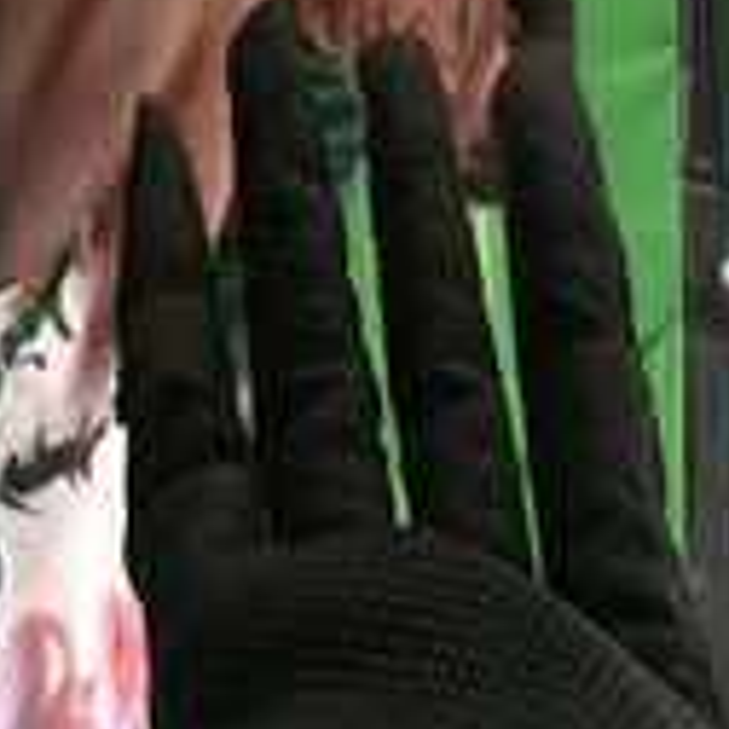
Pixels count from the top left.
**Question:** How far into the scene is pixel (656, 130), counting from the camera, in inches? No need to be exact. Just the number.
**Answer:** 56

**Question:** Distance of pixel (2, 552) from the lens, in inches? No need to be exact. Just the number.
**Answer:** 10

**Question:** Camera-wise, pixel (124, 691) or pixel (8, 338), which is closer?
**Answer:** pixel (8, 338)

